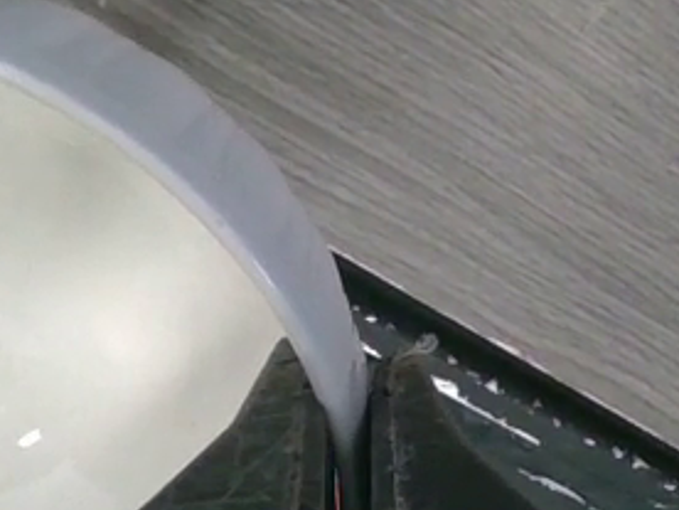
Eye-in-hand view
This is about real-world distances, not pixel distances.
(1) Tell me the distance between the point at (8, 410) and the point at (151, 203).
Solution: approx. 4.3 cm
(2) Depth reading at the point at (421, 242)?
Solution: approx. 27.5 cm
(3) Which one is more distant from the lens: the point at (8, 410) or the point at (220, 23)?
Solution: the point at (220, 23)
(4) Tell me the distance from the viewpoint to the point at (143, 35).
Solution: approx. 25.0 cm
